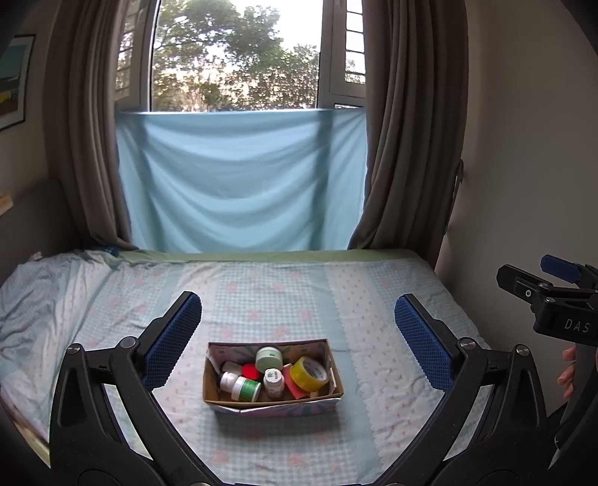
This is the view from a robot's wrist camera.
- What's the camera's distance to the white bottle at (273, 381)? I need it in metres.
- 0.431m
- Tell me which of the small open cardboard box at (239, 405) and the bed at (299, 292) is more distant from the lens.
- the bed
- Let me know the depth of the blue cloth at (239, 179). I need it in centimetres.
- 106.4cm
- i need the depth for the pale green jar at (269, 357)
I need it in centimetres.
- 49.1cm
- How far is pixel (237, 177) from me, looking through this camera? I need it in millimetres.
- 1057mm
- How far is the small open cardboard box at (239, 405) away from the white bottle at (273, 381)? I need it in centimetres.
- 9.9cm
